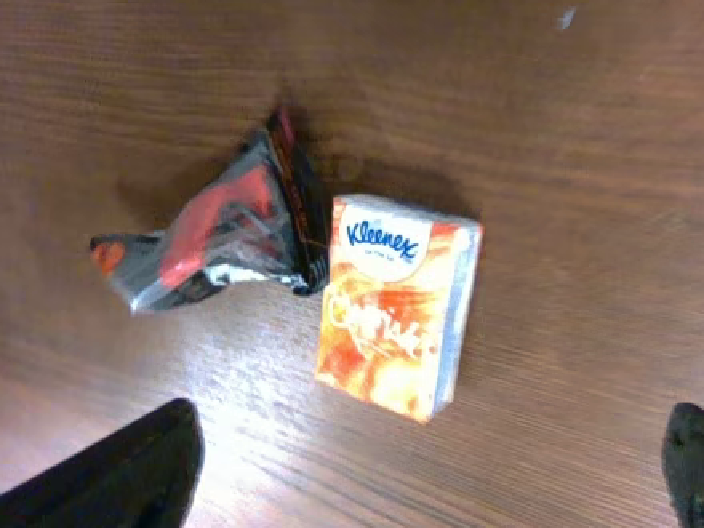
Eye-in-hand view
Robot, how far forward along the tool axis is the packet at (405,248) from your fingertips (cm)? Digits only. 8.7
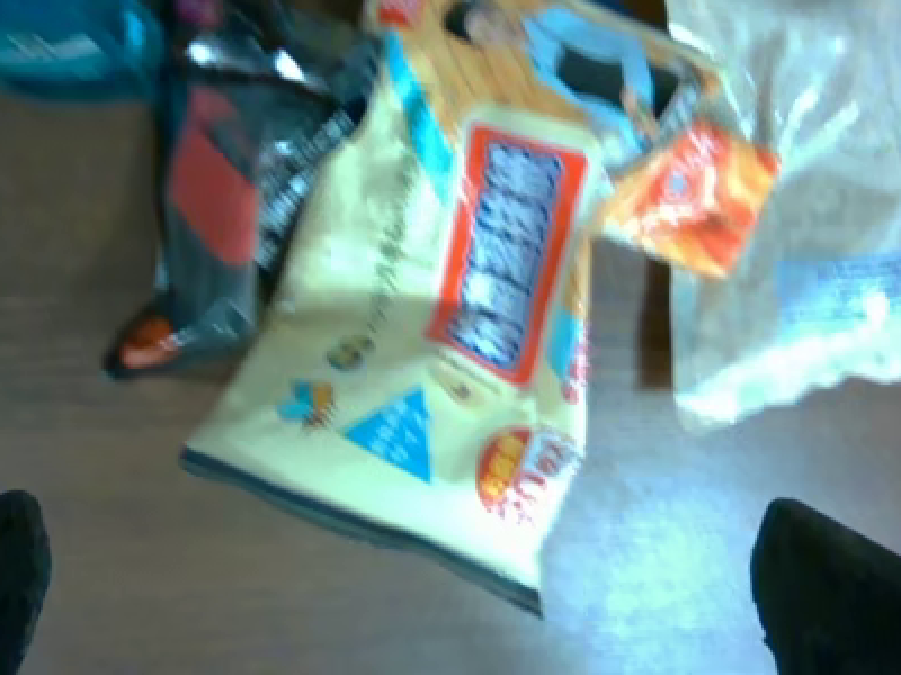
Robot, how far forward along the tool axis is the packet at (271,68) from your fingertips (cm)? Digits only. 18.6
